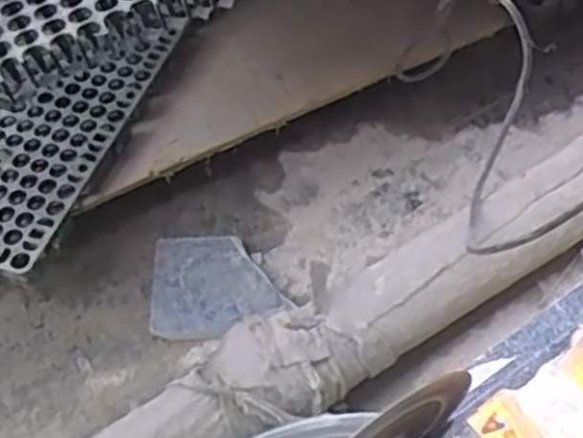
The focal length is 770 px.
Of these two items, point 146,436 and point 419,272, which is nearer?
point 146,436

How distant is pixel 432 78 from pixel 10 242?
0.516 metres

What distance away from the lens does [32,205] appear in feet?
2.689

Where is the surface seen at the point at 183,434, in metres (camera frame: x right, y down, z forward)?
(-0.093, 0.185, 0.666)

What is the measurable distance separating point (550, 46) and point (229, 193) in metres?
0.449

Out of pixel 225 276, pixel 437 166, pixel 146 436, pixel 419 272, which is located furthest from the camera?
pixel 437 166

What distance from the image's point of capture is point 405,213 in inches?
34.52

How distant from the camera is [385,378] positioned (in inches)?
30.16

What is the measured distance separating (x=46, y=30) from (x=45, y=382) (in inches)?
14.46

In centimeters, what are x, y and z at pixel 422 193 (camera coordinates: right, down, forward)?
(15.2, -3.0, 89.1)

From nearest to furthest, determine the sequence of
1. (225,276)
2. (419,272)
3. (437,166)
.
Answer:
(419,272) < (225,276) < (437,166)

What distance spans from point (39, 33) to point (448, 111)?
50.7 cm

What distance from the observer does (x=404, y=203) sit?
886mm

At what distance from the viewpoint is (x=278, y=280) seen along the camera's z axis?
0.838m

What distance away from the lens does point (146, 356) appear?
0.801 m

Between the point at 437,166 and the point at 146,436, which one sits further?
the point at 437,166

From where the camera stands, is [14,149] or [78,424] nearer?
[78,424]

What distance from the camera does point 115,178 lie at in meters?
0.845

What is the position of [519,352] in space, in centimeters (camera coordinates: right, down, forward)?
(12.9, 7.5, 43.3)

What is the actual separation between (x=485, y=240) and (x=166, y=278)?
13.11 inches

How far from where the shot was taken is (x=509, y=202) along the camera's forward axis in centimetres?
77.9

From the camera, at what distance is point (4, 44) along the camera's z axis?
1.992 feet
